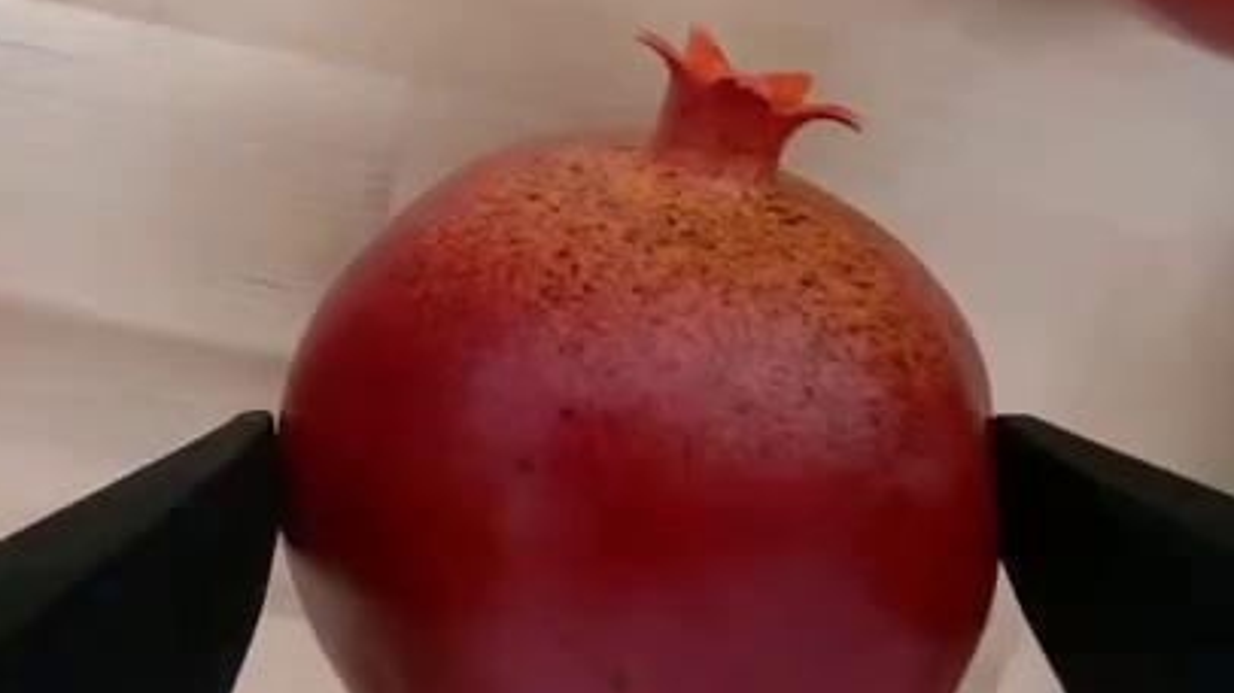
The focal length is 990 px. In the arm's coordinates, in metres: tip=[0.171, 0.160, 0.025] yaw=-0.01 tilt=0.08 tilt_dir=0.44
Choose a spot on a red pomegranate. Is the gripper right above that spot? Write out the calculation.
Red pomegranate: at (636, 493)
Spot straight below the gripper: (647, 452)
Gap right in the image ≈ -0.005 m
Gap up in the image ≈ 0.011 m, ignoring height (the point only appears below the landing spot because of the viewpoint)
Image right, in the arm's axes = (cos(yaw), sin(yaw)) = (cos(-0.01), sin(-0.01)) = (1.000, -0.010)
Image up, in the arm's axes = (-sin(yaw), cos(yaw)) = (0.010, 1.000)
Move = gap right · image right + gap up · image up = -0.005 · (1.000, -0.010) + 0.011 · (0.010, 1.000) = (-0.005, 0.011) m
Target = tip + move = (0.171, 0.160) + (-0.005, 0.011) = (0.166, 0.171) m
Distance to move = √((-0.005)² + 0.011²) = 0.012 m
Lined up (within 0.02 m)? 0.012 < 0.02, so yes
